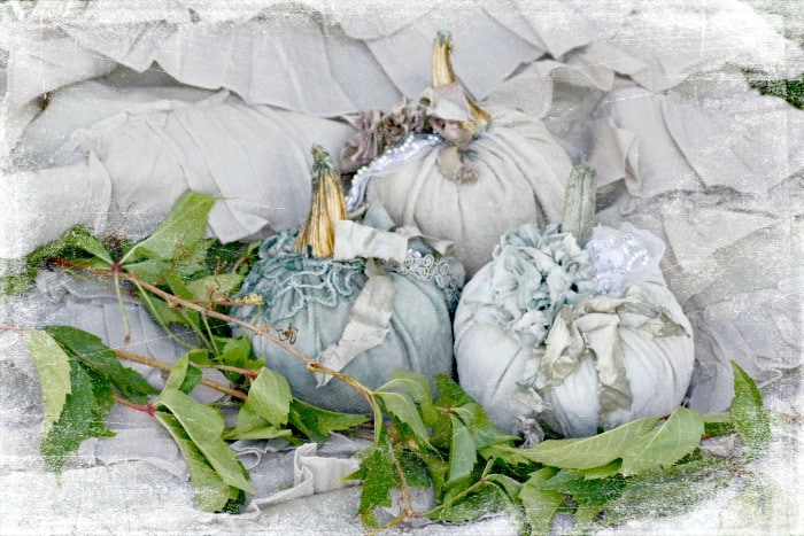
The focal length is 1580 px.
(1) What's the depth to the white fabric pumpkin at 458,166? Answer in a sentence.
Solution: In this image, the depth of the white fabric pumpkin at 458,166 is roughly 93.3 centimetres.
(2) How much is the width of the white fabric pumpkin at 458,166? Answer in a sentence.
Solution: The white fabric pumpkin at 458,166 is roughly 12.8 centimetres across.
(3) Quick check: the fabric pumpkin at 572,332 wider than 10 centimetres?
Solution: yes
